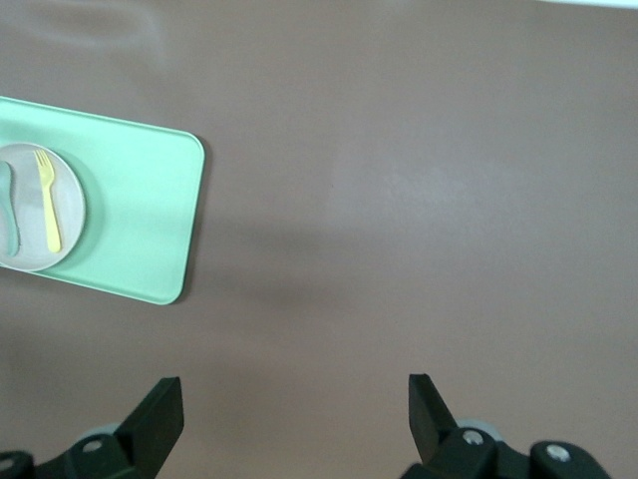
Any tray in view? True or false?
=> true
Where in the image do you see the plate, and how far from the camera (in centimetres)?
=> (65, 215), 59.9 centimetres
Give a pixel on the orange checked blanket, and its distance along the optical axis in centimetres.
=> not in frame
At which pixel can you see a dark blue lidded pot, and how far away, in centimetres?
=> no dark blue lidded pot visible
